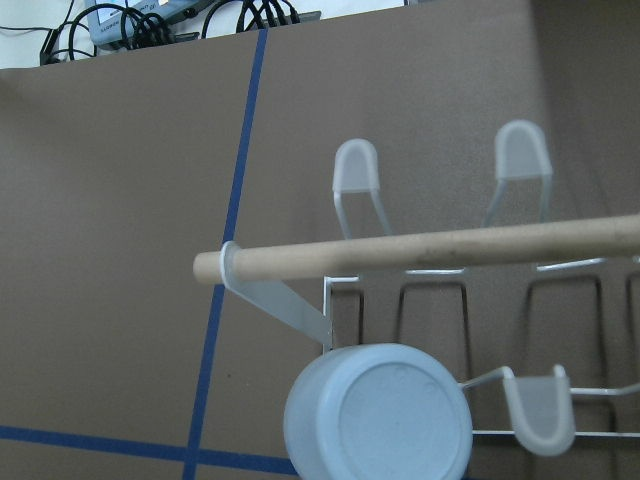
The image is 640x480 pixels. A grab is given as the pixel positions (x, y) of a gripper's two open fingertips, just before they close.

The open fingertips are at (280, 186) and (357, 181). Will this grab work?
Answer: No

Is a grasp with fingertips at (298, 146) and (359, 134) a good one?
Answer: No

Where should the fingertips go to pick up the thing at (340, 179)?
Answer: [[326, 195], [408, 192]]

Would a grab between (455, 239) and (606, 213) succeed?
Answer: No

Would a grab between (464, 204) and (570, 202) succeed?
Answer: Yes

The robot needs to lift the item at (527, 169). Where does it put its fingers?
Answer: [[467, 188], [562, 177]]

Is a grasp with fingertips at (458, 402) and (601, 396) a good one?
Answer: Yes

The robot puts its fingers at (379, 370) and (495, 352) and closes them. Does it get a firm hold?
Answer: No

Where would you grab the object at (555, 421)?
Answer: [[471, 413], [590, 412]]

